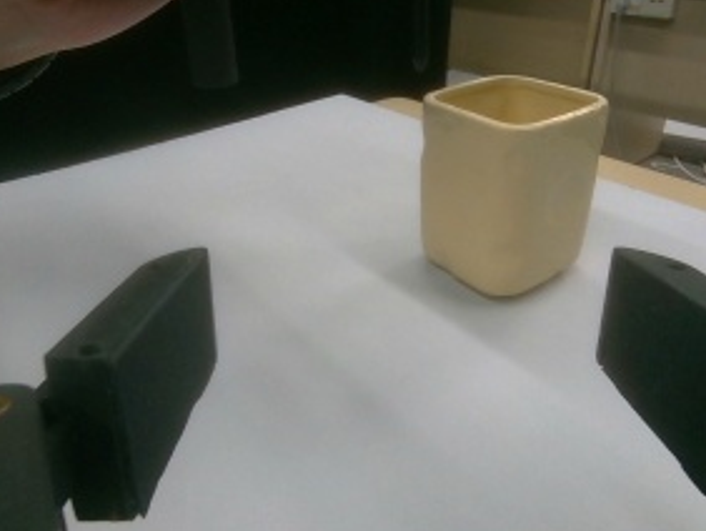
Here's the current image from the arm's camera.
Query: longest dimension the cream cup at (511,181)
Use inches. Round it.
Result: 6 in
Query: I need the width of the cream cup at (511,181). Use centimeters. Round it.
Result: 10 cm
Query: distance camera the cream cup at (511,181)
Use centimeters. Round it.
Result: 28 cm
